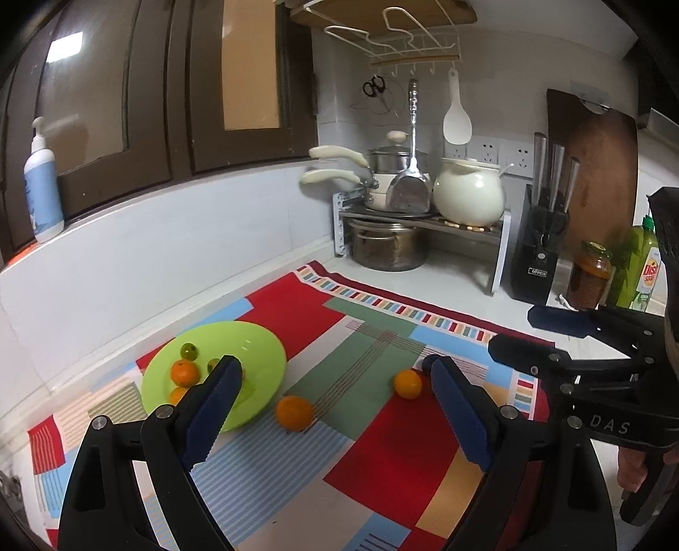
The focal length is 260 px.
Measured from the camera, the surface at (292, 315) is 44.3 cm away.
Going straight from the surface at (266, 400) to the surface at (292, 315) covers 19.3 cm.
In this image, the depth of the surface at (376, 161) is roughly 52.4 cm.
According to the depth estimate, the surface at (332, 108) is 54.2 cm from the camera.
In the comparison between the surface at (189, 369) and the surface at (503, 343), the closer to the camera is the surface at (503, 343).
